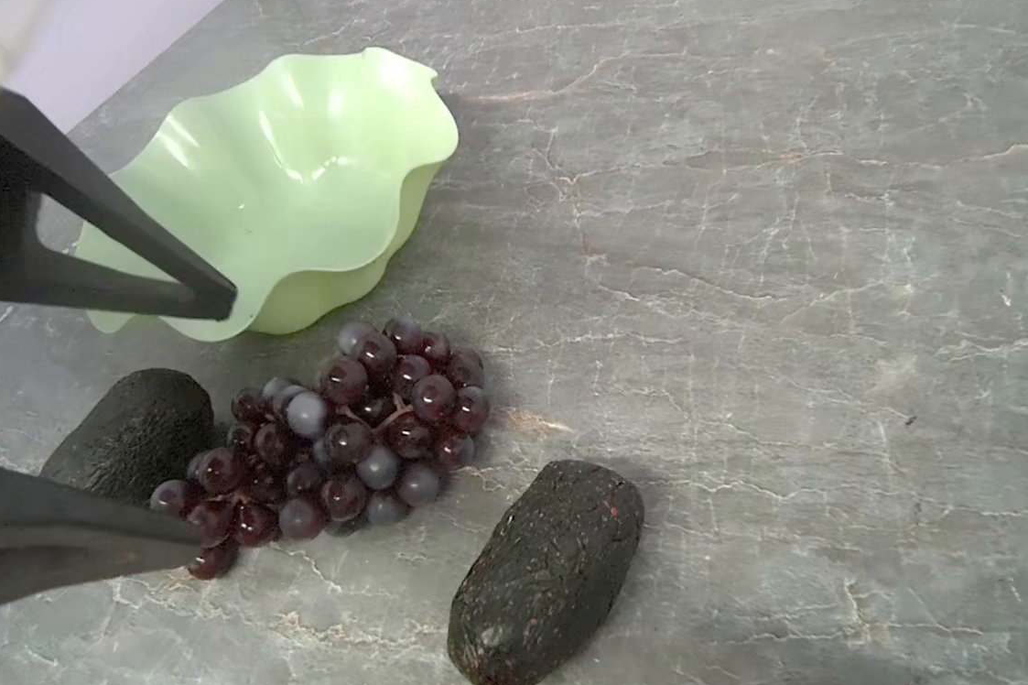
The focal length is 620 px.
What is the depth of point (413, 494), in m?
0.26
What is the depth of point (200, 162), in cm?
40.8
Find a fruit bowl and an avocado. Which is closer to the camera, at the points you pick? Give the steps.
Fruit bowl: at (281, 171), depth ≈ 42.5 cm
Avocado: at (544, 580), depth ≈ 20.4 cm
Depths: 20.4 < 42.5
Answer: avocado
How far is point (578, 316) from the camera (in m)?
0.32
